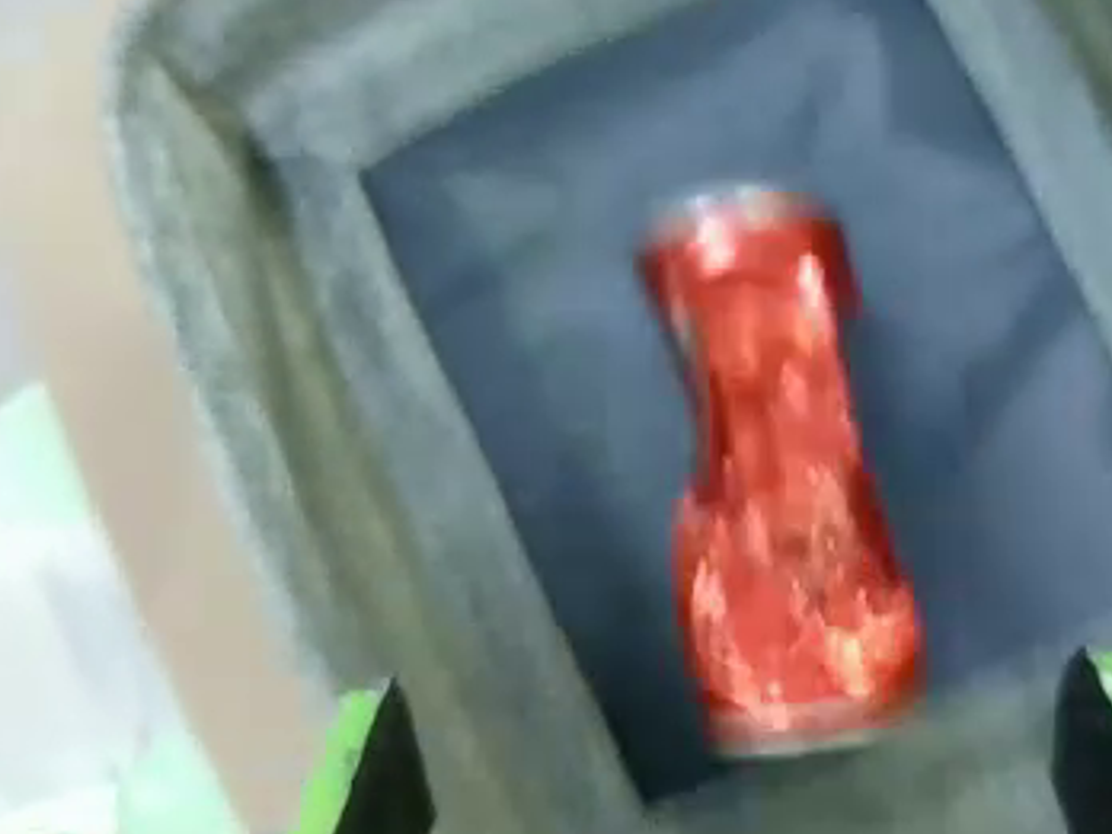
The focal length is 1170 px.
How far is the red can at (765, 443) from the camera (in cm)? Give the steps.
Real span ≈ 12.3 cm
Edge pixels: (720, 196), (822, 746)
Apparent span = sqrt((822 - 720)^2 + (746 - 196)^2) = 559 px
Depth = focal length * real span / apparent span = 1170 * 12.3 / 559 = 25.7 cm
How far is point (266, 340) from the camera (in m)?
0.279
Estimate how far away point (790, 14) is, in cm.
30.0
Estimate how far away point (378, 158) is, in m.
0.316
